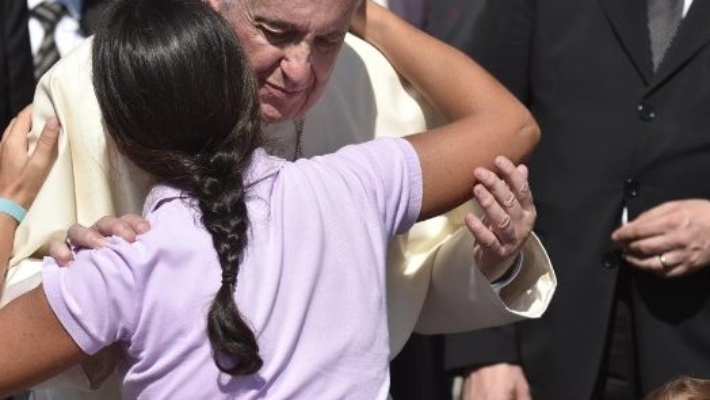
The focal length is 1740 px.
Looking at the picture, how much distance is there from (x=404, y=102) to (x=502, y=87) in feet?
1.04

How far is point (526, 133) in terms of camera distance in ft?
11.3

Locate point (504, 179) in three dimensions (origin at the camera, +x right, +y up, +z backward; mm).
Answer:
(280, 38, -3271)

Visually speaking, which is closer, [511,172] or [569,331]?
[511,172]

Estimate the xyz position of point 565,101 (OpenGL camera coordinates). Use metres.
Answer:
(0.53, 0.25, -4.36)

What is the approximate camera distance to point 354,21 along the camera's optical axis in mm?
3661

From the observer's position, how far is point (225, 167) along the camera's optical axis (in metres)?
2.86

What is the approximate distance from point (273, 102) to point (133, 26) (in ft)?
1.56

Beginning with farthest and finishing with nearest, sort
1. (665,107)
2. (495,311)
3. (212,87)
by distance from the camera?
(665,107)
(495,311)
(212,87)

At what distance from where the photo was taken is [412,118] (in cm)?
376

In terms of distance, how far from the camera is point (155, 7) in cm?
289

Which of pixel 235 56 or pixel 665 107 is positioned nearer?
pixel 235 56

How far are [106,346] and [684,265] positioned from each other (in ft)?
5.96

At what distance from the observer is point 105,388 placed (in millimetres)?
3262

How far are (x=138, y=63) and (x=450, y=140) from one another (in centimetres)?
69

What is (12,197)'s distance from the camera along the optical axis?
3.12 metres

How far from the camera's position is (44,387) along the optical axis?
126 inches

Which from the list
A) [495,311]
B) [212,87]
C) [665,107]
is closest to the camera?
[212,87]

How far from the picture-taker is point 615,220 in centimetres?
436

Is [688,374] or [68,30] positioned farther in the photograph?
[68,30]

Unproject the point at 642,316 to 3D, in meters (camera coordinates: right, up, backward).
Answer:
(0.72, -0.29, -4.35)

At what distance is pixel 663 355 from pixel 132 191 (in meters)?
1.65

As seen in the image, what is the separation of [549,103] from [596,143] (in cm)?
16
